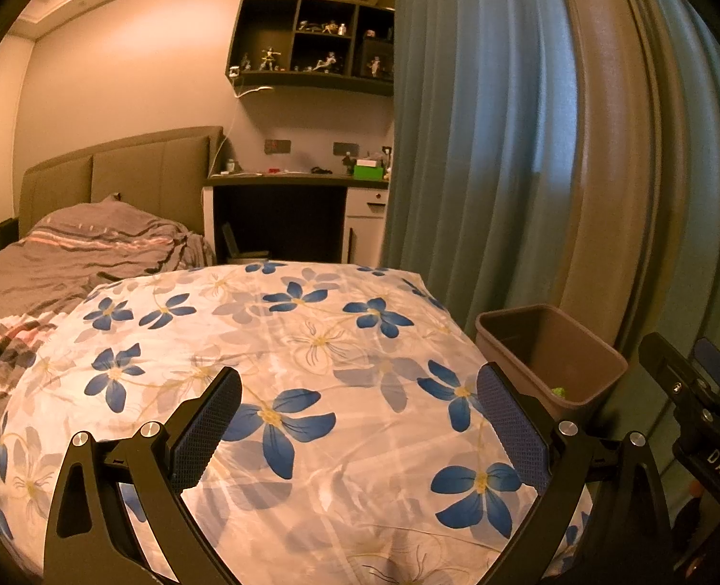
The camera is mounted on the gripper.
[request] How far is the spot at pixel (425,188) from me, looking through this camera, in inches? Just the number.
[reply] 41.8
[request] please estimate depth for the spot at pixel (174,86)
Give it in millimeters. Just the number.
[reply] 1238
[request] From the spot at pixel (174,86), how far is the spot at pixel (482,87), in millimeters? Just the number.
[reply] 1827
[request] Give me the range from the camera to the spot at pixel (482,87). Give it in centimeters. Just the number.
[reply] 67.3
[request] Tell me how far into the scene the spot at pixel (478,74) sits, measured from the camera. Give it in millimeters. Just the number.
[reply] 669
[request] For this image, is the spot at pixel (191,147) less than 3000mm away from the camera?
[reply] Yes
